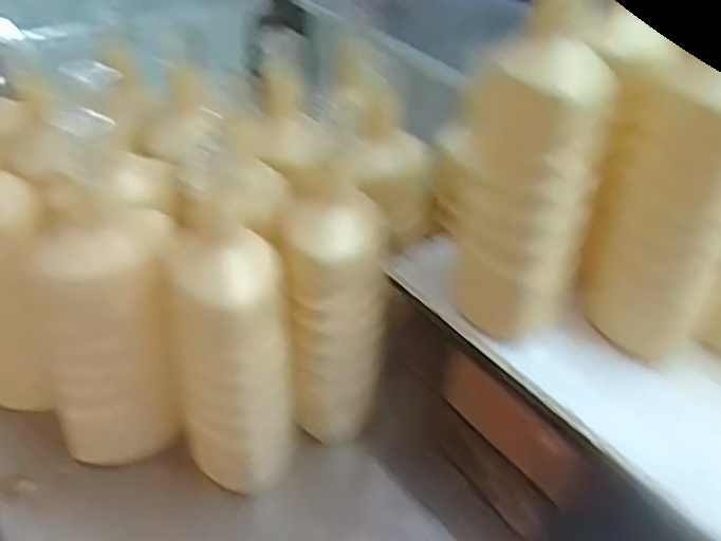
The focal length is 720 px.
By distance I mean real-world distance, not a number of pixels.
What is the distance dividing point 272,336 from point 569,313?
20.2 cm

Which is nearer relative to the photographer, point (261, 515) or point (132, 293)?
point (132, 293)

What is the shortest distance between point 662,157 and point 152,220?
32.3 centimetres

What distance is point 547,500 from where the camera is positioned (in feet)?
1.50

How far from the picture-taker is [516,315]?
0.46m

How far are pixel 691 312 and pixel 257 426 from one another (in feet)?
0.95

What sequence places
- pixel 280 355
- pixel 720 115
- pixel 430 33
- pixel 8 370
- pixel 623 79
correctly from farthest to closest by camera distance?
pixel 430 33, pixel 8 370, pixel 280 355, pixel 623 79, pixel 720 115

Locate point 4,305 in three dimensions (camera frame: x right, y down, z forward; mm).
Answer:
(-249, 25, 504)

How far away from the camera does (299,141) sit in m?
0.61

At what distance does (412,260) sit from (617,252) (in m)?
0.15

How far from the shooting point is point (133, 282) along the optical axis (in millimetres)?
459

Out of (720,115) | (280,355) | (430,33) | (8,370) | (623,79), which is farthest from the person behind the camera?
(430,33)

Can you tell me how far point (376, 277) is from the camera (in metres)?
0.52

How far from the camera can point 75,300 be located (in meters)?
0.47

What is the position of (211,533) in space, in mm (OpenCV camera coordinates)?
(-103, 182, 500)

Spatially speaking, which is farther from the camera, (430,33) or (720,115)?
(430,33)

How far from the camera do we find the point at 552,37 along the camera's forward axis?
40.9 cm

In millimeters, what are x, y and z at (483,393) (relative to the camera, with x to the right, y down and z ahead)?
(81, 81, 472)

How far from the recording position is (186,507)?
516 millimetres

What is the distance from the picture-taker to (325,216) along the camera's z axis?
1.606 feet

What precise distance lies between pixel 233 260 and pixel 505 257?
0.550 feet

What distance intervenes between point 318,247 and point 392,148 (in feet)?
0.37

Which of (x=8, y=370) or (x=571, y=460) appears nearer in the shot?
(x=571, y=460)
